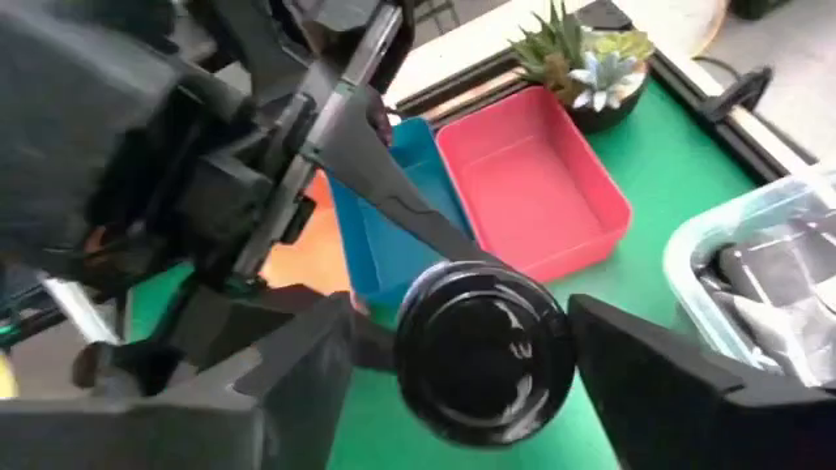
Question: If a conveyor moved the small potted plant at (583, 59) sideways until it reached the gripper, would it carry the small potted plant at (583, 59) right or left in the camera image?
Answer: left

Question: Which border of the image, right or left, is nearer to the small potted plant at (583, 59)?
Answer: right

